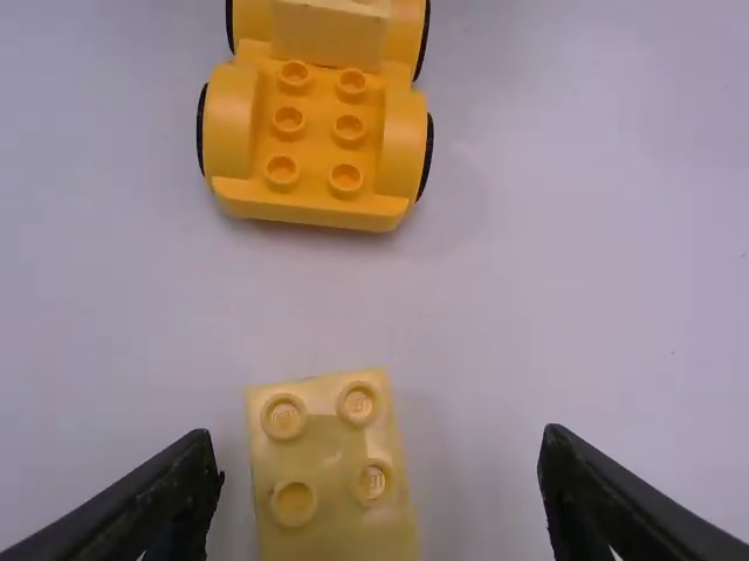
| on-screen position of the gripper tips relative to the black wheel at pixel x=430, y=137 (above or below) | below |
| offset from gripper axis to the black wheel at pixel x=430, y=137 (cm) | right: 1.4 and up: 5.5 |
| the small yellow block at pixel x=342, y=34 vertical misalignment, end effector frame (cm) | up: 8.0 |
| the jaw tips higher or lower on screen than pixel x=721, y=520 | higher |
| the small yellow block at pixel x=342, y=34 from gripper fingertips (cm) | 10.7 |
